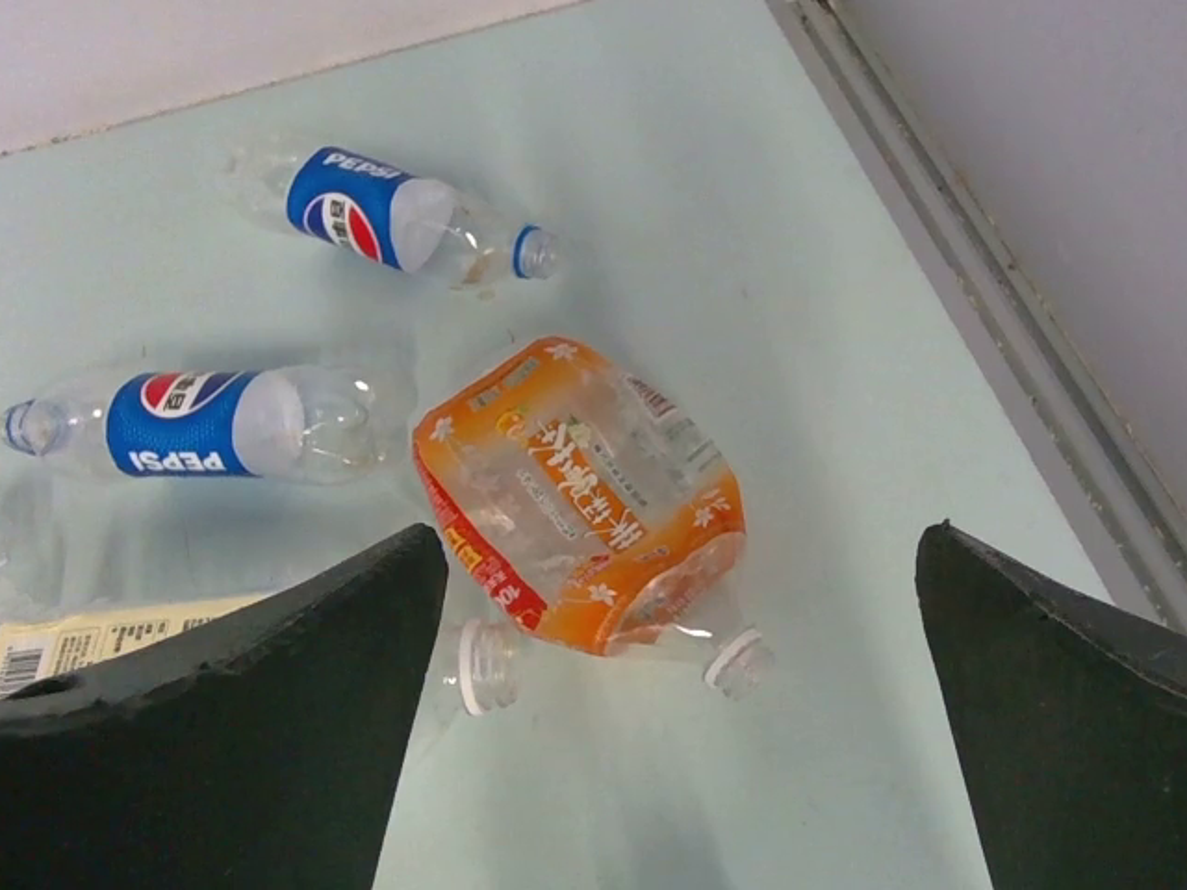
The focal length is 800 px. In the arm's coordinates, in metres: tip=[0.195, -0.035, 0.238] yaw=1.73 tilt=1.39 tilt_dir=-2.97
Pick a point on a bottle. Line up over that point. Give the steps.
Bottle: pixel (347, 199)
Where the gripper would land: (733, 740)
Offset right in the picture ≈ -0.212 m
Offset up in the picture ≈ 0.295 m
Picture right, in the arm's axes = (cos(yaw), sin(yaw)) = (cos(1.73), sin(1.73)) = (-0.159, 0.987)
Picture up, in the arm's axes = (-sin(yaw), cos(yaw)) = (-0.987, -0.159)
Move = offset right × picture right + offset up × picture up = -0.212 × (-0.159, 0.987) + 0.295 × (-0.987, -0.159) = (-0.257, -0.256) m
New position = tip + move = (0.195, -0.035) + (-0.257, -0.256) = (-0.062, -0.291) m
Distance to move = √((-0.257)² + (-0.256)²) = 0.363 m
Already lined up (within 0.02 m)? 0.363 ≥ 0.02, so no
